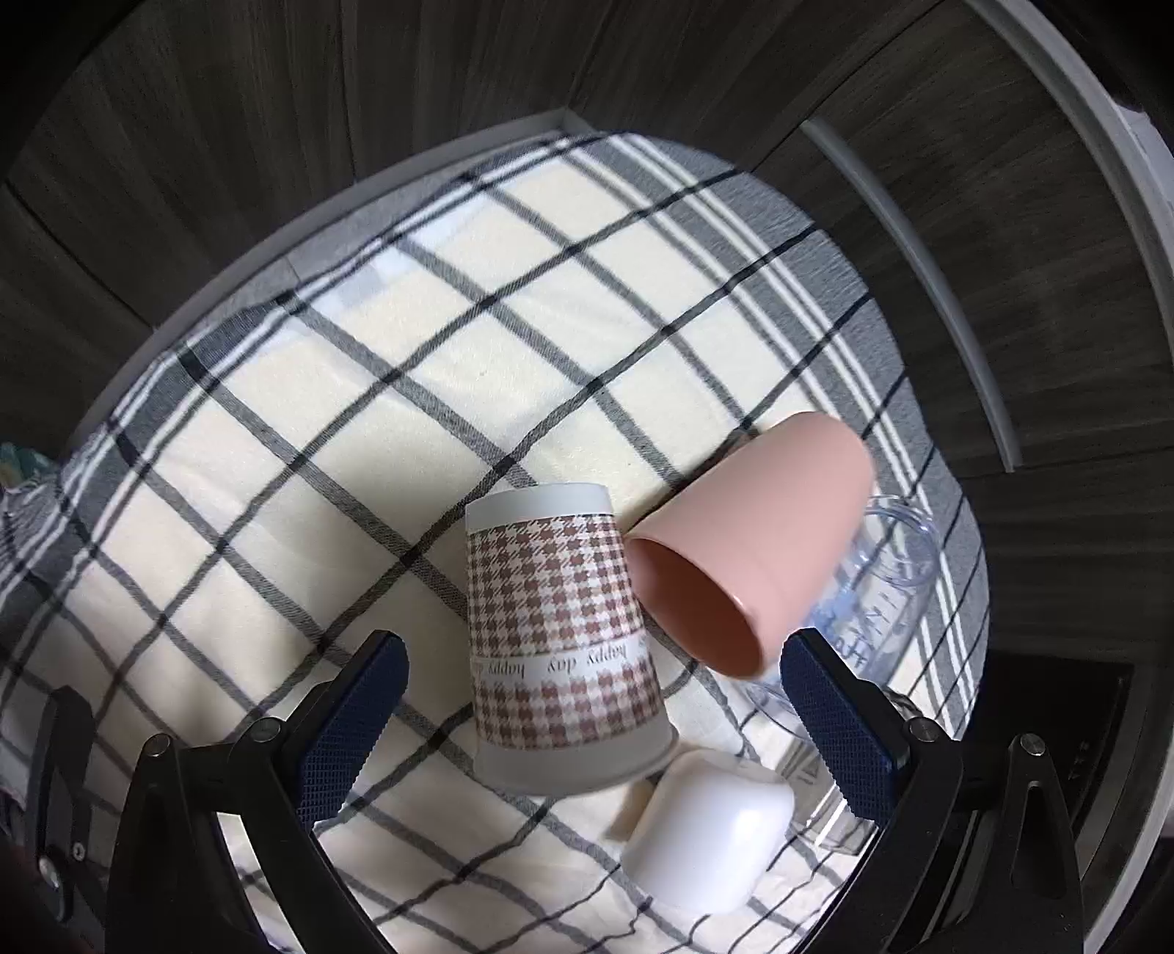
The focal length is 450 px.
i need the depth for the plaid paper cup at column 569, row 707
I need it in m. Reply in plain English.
The range from the camera to the plaid paper cup at column 569, row 707 is 0.119 m.
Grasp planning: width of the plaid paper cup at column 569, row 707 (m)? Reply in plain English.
The real width of the plaid paper cup at column 569, row 707 is roughly 0.055 m.
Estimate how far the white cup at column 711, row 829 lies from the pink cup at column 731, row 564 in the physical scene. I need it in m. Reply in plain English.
Straight-line distance, the pink cup at column 731, row 564 to the white cup at column 711, row 829: 0.112 m.
